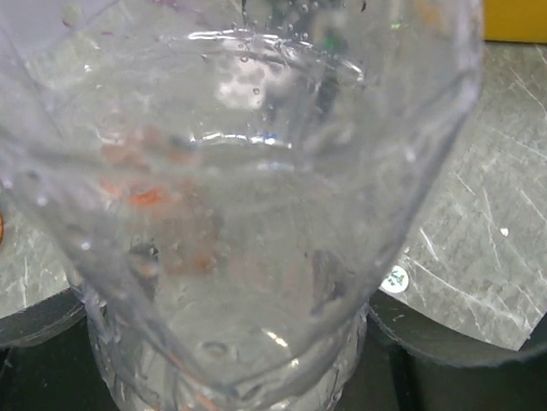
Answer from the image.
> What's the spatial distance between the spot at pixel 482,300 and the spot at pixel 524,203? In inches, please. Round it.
5
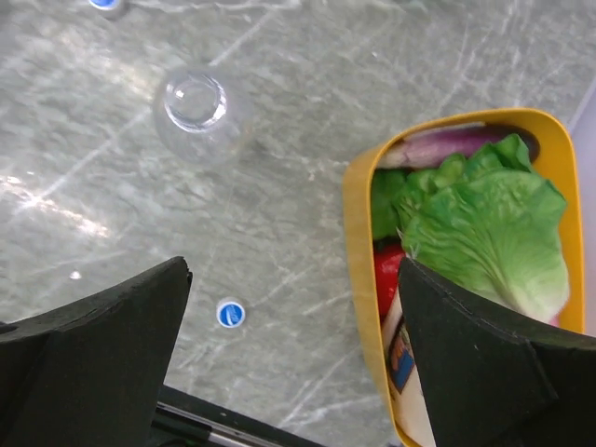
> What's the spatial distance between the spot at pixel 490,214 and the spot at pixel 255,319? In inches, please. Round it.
11
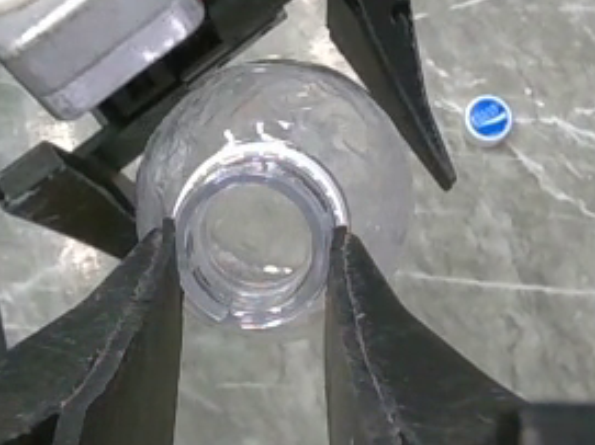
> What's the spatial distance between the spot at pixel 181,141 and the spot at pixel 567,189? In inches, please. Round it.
17
